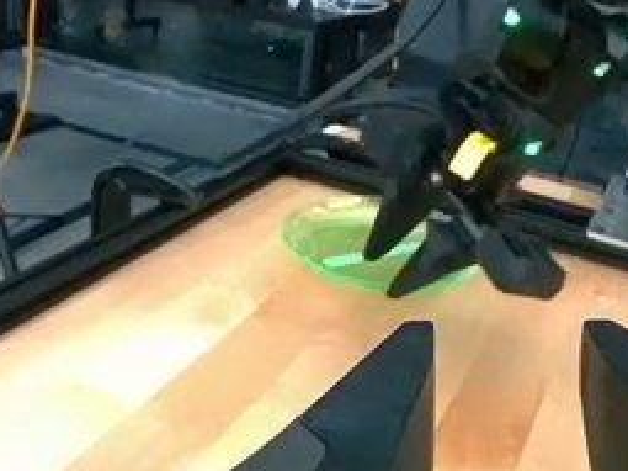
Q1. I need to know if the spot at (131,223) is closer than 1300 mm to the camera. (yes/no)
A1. yes

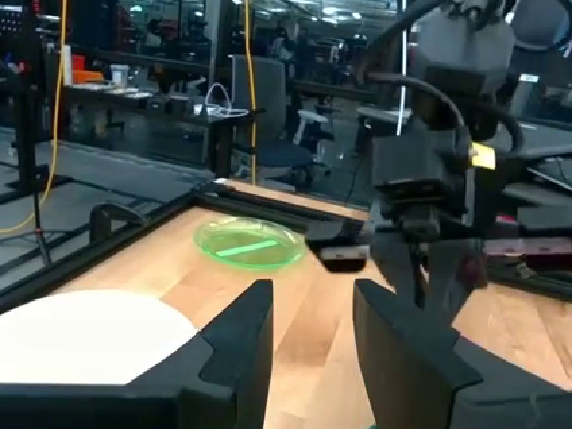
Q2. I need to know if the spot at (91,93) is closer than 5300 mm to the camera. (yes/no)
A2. yes

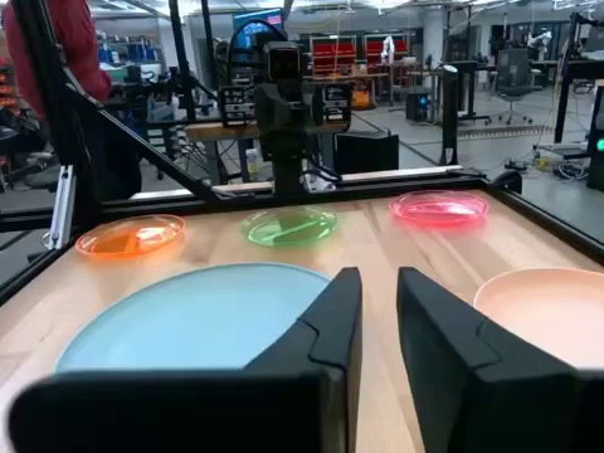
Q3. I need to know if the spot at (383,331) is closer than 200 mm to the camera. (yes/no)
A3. no

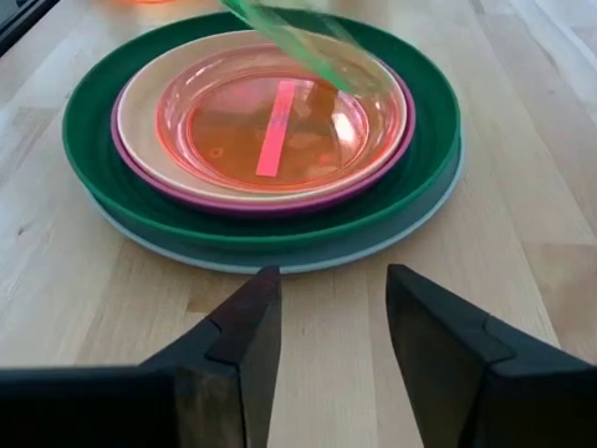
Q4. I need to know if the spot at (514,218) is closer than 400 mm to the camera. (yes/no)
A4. yes

